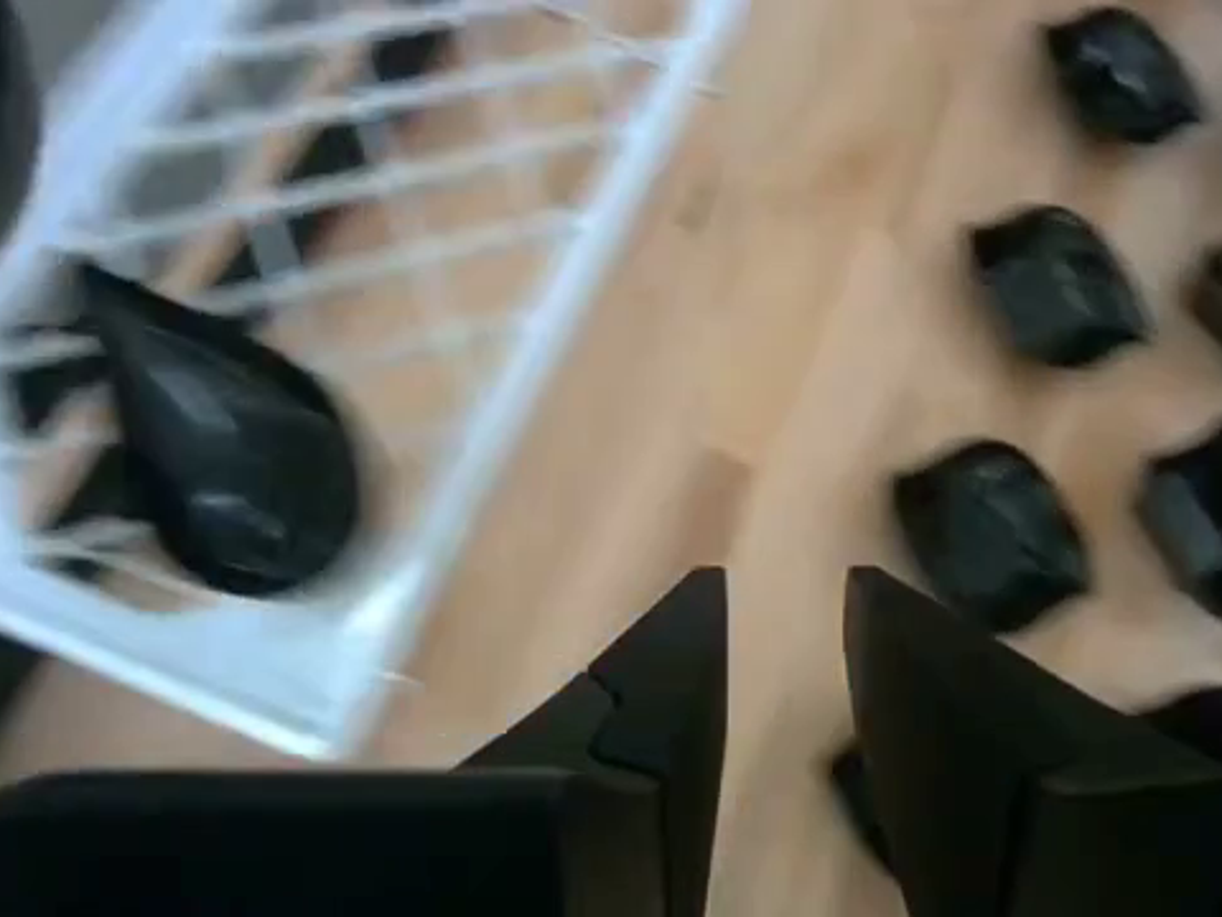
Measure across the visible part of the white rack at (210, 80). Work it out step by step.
Physical span ~ 13.6 cm
Opposite edges: (44, 149), (534, 404)
Apparent span = sqrt((534 - 44)**2 + (404 - 149)**2) = 552 px
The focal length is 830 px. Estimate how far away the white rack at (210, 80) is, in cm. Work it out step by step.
Depth = focal length * physical span / apparent span = 830 * 13.6 / 552 = 20.4 cm
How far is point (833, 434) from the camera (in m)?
0.401
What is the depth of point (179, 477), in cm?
18.2
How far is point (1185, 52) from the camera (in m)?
0.513
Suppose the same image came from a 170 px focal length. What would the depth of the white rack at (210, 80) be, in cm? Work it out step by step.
Depth = focal length * physical span / apparent span = 170 * 13.6 / 552 = 4.2 cm
